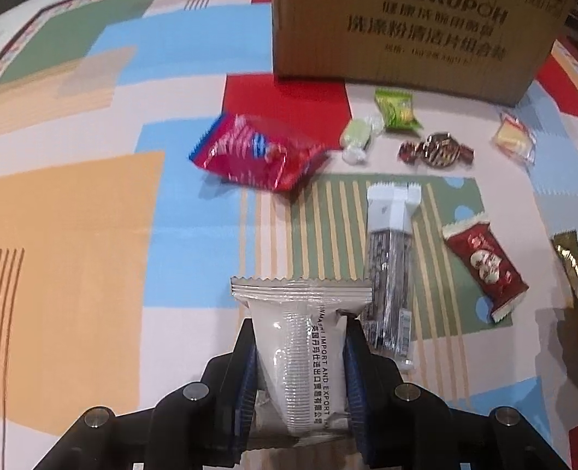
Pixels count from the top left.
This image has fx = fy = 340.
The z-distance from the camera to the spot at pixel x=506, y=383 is 151 millimeters.
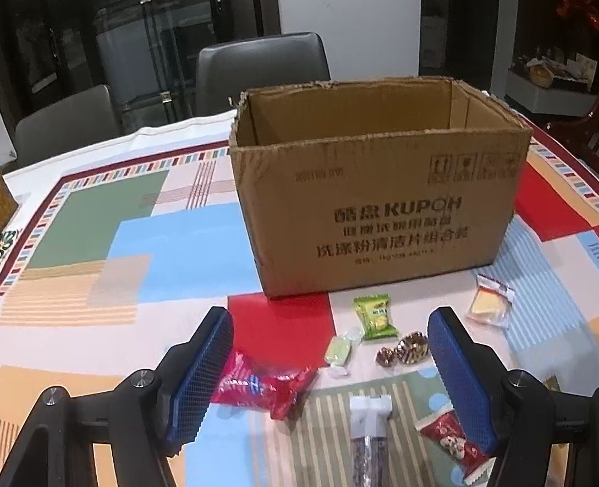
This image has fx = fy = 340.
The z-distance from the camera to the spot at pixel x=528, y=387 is 65 millimeters.
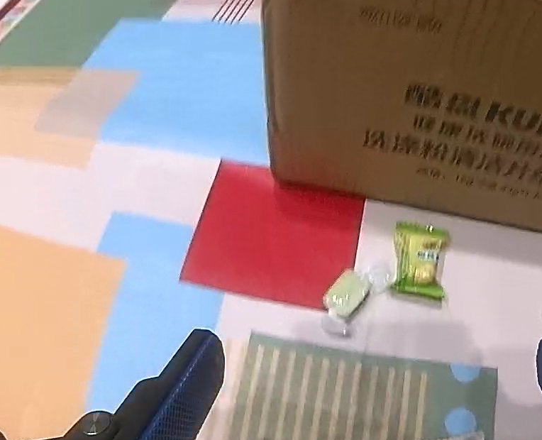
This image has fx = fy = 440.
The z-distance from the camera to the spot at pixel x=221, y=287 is 241 millimeters.
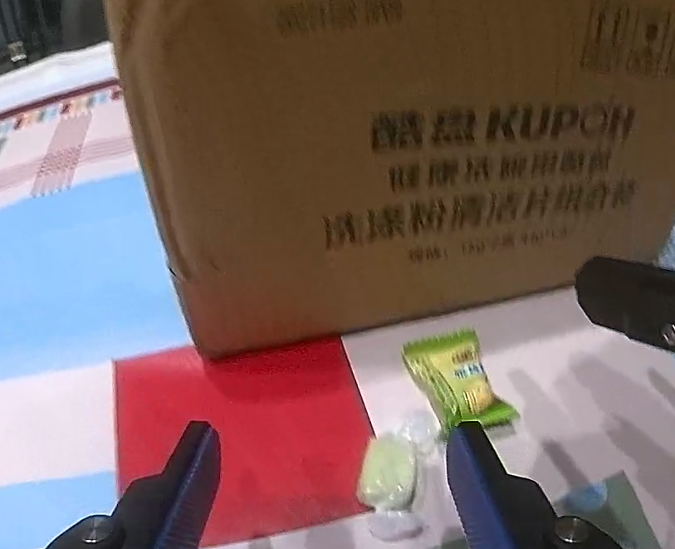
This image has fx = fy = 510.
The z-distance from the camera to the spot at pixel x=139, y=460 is 170 millimeters.
